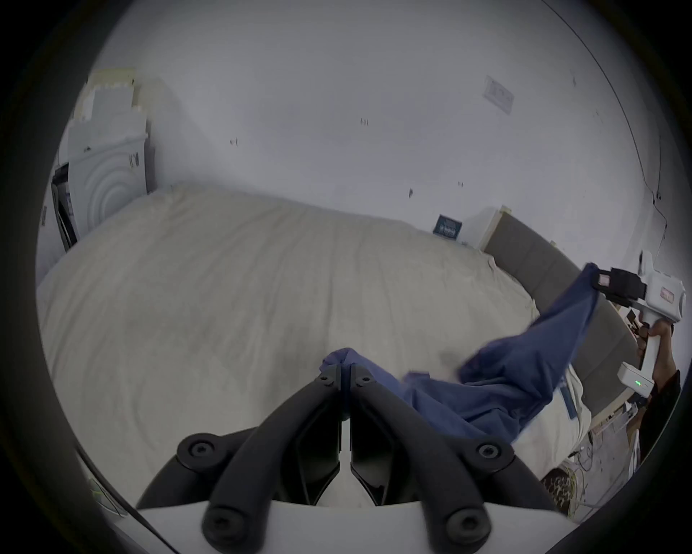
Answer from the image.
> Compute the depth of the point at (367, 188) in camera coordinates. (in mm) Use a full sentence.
The distance from the camera to the point at (367, 188) comes out to 1006 mm.
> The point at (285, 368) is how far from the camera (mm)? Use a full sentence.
The picture puts the point at (285, 368) at a depth of 312 mm.
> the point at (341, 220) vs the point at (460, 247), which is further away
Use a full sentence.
Looking at the point at (341, 220) and the point at (460, 247), the one further back is the point at (460, 247).
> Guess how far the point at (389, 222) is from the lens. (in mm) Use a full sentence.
The point at (389, 222) has a depth from the camera of 1027 mm.
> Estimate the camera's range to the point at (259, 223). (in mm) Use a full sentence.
From the viewpoint of this photo, the point at (259, 223) is 671 mm away.
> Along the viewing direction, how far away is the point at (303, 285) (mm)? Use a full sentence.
The estimated depth of the point at (303, 285) from the camera is 478 mm.
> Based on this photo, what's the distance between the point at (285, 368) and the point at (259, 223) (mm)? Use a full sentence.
The estimated distance from the point at (259, 223) to the point at (285, 368) is 541 mm.
